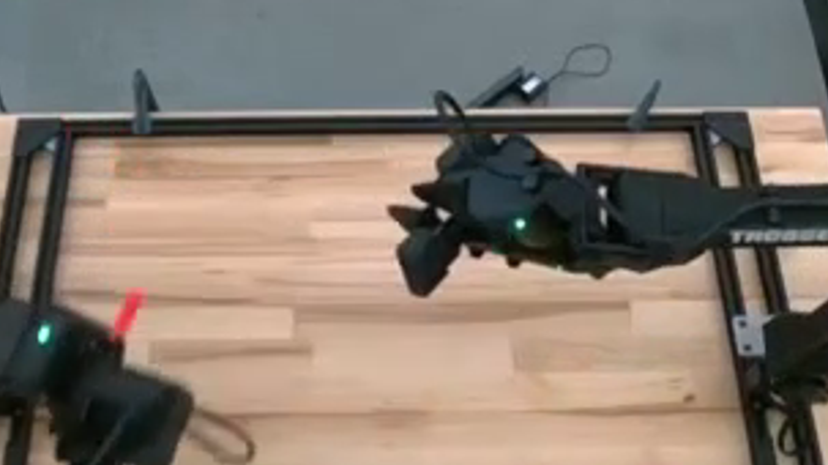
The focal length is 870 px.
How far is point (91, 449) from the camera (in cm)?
79.2
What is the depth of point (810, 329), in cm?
88.3
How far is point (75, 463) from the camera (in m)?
0.806
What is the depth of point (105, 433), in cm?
77.9
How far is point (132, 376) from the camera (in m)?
0.742
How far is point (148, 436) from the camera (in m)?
0.730
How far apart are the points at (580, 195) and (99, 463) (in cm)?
49.7
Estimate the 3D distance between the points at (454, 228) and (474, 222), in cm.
2.3
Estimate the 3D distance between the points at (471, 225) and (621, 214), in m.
0.139
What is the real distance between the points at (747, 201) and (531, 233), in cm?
16.8
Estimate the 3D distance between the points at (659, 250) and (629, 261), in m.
0.024
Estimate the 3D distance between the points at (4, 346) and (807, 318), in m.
0.762
